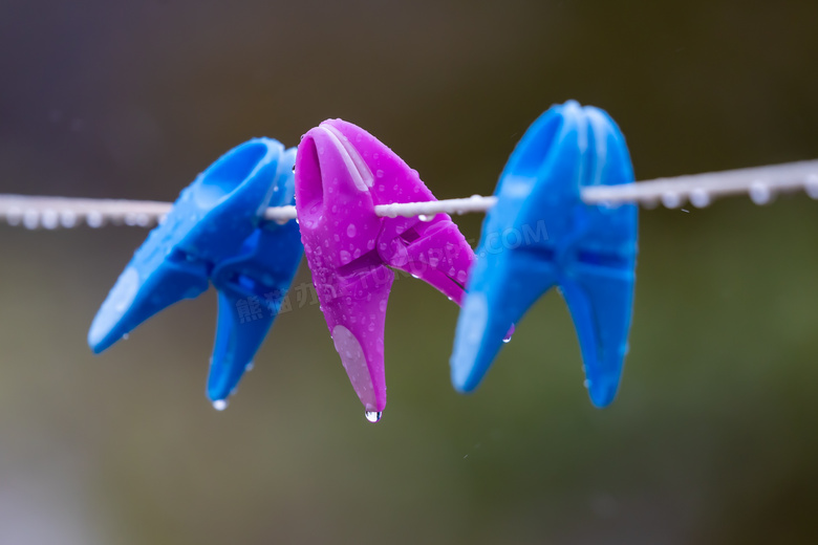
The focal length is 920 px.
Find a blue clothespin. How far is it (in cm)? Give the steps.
Pixel: (556, 247)
Opposite edges: (476, 386), (585, 107)
Size in pixels = sqrt((585 - 476)^2 + (386 - 107)^2) = 300 px
Actual size: about 6.6 cm
Distance from the camera = focal length * actual size / size in pixels = 920 * 6.6 / 300 = 20.2 cm
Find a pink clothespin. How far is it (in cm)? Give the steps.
Pixel: (367, 243)
Opposite edges: (348, 124), (380, 415)
Size in pixels = sqrt((380 - 348)^2 + (415 - 124)^2) = 293 px
Actual size: about 7.7 cm
Distance from the camera = focal length * actual size / size in pixels = 920 * 7.7 / 293 = 24.2 cm
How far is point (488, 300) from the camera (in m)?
0.20
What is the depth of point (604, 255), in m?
0.21
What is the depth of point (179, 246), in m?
0.25
